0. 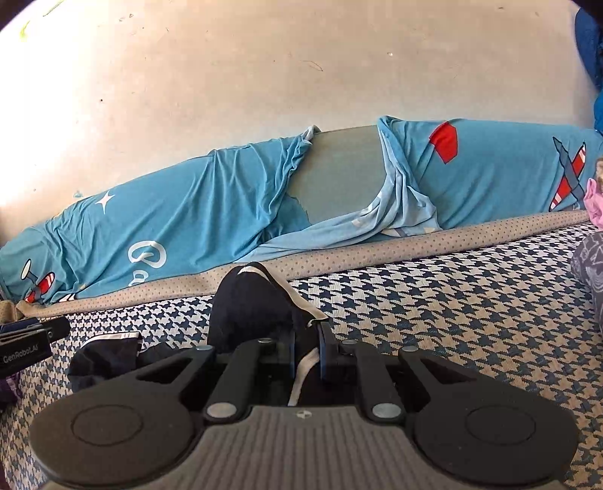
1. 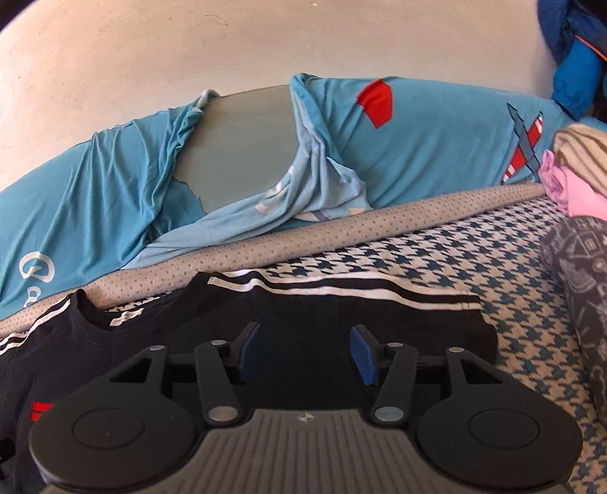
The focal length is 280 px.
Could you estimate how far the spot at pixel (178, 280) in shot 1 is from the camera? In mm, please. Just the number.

265

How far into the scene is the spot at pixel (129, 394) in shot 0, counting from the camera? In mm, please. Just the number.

55

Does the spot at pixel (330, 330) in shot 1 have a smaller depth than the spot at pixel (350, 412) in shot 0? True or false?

false

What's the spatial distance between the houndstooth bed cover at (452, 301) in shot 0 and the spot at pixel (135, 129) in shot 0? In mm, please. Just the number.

552

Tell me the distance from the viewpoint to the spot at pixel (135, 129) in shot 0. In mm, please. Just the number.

397

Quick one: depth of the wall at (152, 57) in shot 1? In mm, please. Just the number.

249

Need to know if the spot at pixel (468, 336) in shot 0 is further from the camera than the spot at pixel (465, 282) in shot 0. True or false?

false

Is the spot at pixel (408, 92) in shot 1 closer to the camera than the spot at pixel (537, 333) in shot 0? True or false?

false

